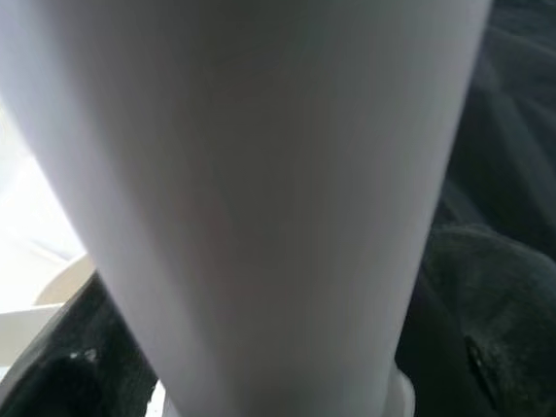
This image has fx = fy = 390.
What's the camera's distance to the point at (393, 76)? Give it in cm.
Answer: 5.3 cm.
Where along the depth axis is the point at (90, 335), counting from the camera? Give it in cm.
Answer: 5.9 cm.
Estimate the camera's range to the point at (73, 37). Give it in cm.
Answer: 4.9 cm.
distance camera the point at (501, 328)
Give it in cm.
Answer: 6.6 cm.
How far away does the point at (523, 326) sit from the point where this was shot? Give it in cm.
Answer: 6.4 cm.
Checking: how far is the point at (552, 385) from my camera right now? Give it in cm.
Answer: 5.9 cm.
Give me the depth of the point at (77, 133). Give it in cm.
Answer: 5.6 cm.
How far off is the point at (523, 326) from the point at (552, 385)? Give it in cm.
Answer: 0.9 cm.
